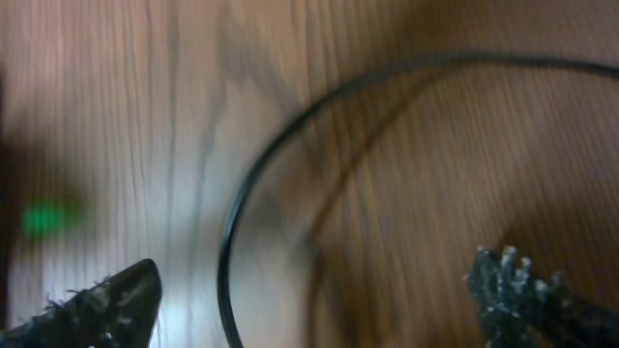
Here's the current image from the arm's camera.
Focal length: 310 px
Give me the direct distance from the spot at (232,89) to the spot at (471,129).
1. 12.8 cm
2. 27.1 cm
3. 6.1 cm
1
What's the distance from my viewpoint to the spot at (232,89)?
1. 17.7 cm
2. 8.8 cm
1
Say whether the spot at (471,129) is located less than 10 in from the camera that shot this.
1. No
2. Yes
2
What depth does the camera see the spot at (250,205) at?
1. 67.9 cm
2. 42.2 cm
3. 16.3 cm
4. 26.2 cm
3
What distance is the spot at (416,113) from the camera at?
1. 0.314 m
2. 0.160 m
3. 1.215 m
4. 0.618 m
2
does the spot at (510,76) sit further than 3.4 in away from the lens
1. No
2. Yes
2
